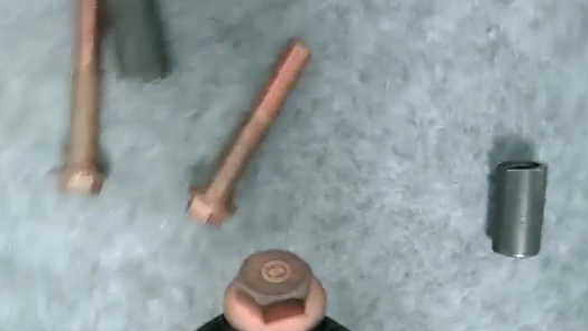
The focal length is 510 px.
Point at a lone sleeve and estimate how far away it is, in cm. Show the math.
Position in the image: (518, 207)
Edges: (512, 257), (520, 161)
Apparent size = √((520 − 512)² + (257 − 161)²) = 96 px
Physical size ≈ 3.6 cm
Distance = focal length × physical size ÷ apparent size = 510 × 3.6 ÷ 96 = 19.1 cm
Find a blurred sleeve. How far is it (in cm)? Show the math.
Position in the image: (137, 34)
Edges: (108, 30), (162, 21)
Apparent size = √((162 − 108)² + (30 − 21)²) = 55 px
Physical size ≈ 1.8 cm
Distance = focal length × physical size ÷ apparent size = 510 × 1.8 ÷ 55 = 16.7 cm
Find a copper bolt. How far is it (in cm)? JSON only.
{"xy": [273, 303], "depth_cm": 10.9}
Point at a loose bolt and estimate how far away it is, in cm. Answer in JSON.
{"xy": [83, 89], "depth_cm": 18.4}
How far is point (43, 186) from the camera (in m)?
0.205
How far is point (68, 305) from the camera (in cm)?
22.0
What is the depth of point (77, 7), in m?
0.178
